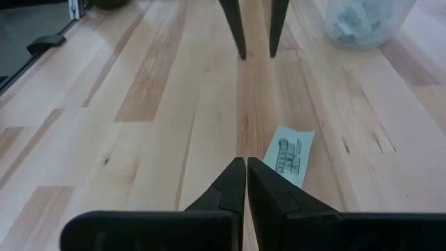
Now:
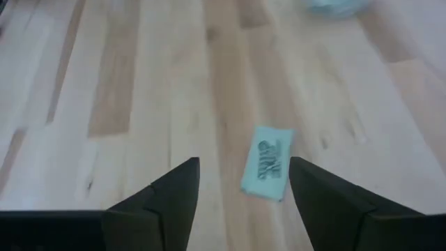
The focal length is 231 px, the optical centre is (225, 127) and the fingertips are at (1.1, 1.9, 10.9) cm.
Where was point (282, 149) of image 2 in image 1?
[301, 148]
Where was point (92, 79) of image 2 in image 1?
[130, 78]
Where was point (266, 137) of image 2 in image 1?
[287, 136]
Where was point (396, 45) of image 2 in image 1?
[420, 72]
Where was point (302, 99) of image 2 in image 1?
[326, 109]
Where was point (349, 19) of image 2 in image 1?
[373, 51]
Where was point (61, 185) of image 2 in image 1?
[80, 158]
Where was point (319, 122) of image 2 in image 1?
[342, 130]
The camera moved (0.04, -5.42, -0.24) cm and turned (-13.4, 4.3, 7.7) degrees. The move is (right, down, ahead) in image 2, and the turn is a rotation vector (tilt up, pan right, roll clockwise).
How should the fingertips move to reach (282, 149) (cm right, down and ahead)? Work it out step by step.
Same point in image 1: (301, 148)
Lens distortion: small
Without the rotation = (301, 148) rotated by (13.4, -4.3, -7.7) degrees = (281, 85)
Shift in y = 85 − 149 = -64 px
Pixels from centre = 85 − 127 = -42 px
Depth = (focal length × move down − pixels from centre × move ahead) / shift = (231 × (-5.42) − (-42) × (-0.24)) / (-64) = (-1252.02 − 10.08) / (-64) = -1262.1 / (-64) = 19.7 cm
Right of the camera = (x − centre x) × depth / focal length = (282 − 225) × 19.7 / 231 = 4.9 cm
Down from the camera = (y − centre y) × depth / focal length = (149 − 127) × 19.7 / 231 = 1.9 cm
Offset = (right, down, depth) − fingertips = (4.9, 1.9, 19.7) − (1.1, 1.9, 10.9) = (3.8, 0.0, 8.8) cm
Is that point where the fingertips would close? no
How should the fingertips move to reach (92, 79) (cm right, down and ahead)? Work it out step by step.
Same point in image 1: (130, 78)
Lens distortion: small
Without the rotation = (130, 78) rotated by (13.4, -4.3, -7.7) degrees = (90, 31)
Shift in y = 31 − 79 = -48 px
Pixels from centre = 31 − 127 = -96 px
Depth = (focal length × move down − pixels from centre × move ahead) / shift = (231 × (-5.42) − (-96) × (-0.24)) / (-48) = (-1252.02 − 23.04) / (-48) = -1275.06 / (-48) = 26.6 cm
Right of the camera = (x − centre x) × depth / focal length = (92 − 225) × 26.6 / 231 = -15.3 cm
Down from the camera = (y − centre y) × depth / focal length = (79 − 127) × 26.6 / 231 = -5.5 cm
Offset = (right, down, depth) − fingertips = (-15.3, -5.5, 26.6) − (1.1, 1.9, 10.9) = (-16.4, -7.4, 15.7) cm
Is that point where the fingertips would close? no
